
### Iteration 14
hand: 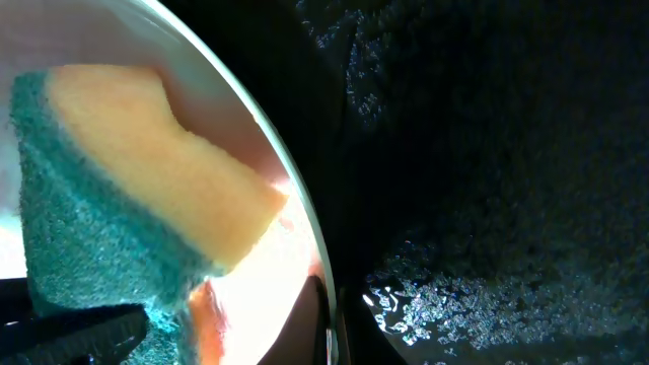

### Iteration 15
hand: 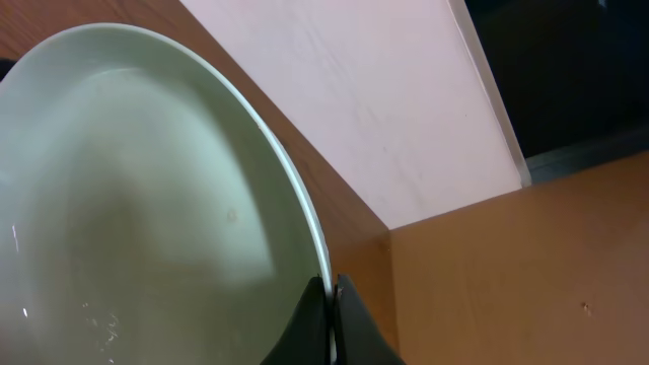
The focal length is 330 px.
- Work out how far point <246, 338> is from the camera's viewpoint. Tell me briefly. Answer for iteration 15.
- Maybe 12.7 cm.
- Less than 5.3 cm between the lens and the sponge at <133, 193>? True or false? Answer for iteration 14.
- False.
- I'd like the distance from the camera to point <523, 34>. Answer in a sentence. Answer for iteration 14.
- Its depth is about 6.8 cm.
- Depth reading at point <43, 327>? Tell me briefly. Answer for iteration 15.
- 15.3 cm.
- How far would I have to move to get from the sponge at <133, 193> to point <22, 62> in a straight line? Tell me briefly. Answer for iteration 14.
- Best guess: 6.6 cm.
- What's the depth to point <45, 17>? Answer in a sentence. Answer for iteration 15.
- The depth is 34.6 cm.
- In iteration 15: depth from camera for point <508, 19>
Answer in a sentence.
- I'd say 70.4 cm.
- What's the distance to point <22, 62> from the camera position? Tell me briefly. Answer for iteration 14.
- 9.8 cm, roughly.
